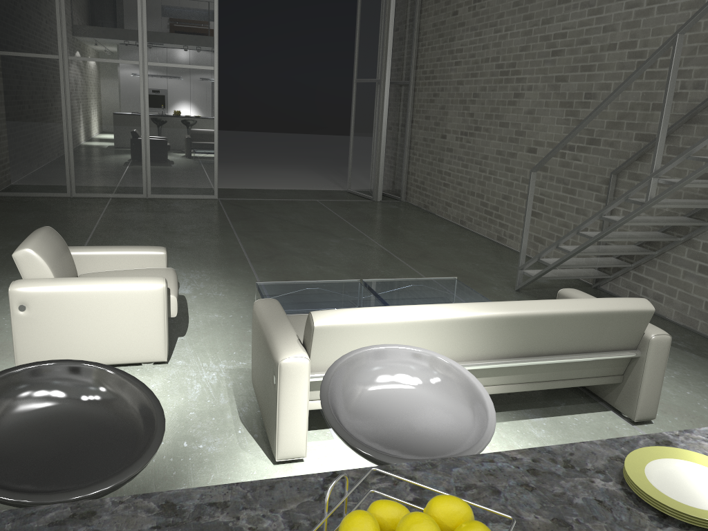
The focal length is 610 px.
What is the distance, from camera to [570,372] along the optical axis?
3.24m

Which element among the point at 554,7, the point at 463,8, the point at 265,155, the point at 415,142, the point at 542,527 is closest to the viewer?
the point at 542,527

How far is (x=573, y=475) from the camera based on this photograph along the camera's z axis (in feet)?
3.58

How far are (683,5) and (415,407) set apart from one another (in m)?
4.81

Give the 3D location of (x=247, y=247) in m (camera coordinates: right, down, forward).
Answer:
(-1.18, -0.20, 6.81)

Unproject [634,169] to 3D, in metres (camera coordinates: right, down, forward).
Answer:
(2.51, -0.87, 5.50)

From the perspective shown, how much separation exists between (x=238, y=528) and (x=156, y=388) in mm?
2709

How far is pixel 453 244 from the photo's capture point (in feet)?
24.9

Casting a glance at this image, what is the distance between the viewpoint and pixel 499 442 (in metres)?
3.07

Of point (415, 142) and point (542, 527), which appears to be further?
point (415, 142)

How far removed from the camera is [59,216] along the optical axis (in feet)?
25.8

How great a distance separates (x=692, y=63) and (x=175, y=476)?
4.82 m

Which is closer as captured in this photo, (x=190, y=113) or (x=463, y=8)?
(x=463, y=8)

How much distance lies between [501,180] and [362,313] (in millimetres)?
5459

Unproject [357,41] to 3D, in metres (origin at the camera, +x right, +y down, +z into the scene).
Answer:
(0.05, -3.97, 10.84)

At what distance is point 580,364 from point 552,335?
32 centimetres

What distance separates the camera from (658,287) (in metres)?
5.25

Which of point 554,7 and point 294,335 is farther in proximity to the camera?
point 554,7

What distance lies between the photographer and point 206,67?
933 centimetres

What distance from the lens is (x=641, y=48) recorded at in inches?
212

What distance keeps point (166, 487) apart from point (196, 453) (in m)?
0.27

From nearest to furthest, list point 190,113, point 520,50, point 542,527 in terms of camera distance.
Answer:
point 542,527 → point 520,50 → point 190,113

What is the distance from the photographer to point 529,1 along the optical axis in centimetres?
704
